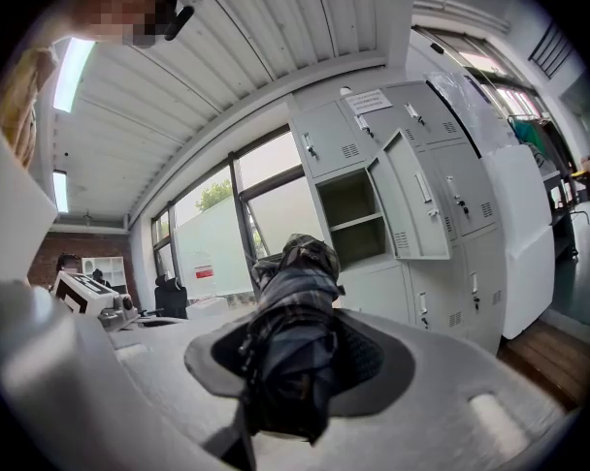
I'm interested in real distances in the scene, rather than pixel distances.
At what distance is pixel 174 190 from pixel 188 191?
0.977 feet

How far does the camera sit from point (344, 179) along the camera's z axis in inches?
26.84

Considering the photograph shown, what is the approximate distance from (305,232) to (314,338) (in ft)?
4.861

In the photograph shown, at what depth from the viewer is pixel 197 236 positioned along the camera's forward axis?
211.7 centimetres

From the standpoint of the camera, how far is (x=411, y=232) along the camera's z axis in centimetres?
43.0

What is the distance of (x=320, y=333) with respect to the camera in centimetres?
7.5

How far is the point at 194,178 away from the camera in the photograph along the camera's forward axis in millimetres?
2090

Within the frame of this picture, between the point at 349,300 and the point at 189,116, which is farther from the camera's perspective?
the point at 189,116

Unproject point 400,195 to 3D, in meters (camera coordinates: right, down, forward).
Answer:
(0.372, -0.144, 0.446)

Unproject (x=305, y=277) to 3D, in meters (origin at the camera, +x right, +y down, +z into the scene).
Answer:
(0.007, 0.029, 0.097)

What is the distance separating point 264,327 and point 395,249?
25.09 inches

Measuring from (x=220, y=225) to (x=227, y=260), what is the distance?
49.7 centimetres

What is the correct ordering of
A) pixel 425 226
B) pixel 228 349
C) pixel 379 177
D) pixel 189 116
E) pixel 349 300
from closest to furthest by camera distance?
pixel 228 349, pixel 425 226, pixel 379 177, pixel 349 300, pixel 189 116

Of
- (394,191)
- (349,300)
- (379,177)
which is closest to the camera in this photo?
(394,191)

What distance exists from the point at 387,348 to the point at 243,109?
205.6cm

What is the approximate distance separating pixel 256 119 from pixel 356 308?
1.990 meters

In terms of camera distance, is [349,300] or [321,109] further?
[321,109]

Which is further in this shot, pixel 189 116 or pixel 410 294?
pixel 189 116

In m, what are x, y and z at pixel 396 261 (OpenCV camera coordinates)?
(0.427, 0.107, 0.541)

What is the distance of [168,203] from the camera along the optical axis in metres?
2.369

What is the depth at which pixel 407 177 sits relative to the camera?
0.405 meters

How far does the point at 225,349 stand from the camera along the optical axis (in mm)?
64

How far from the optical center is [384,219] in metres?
0.565
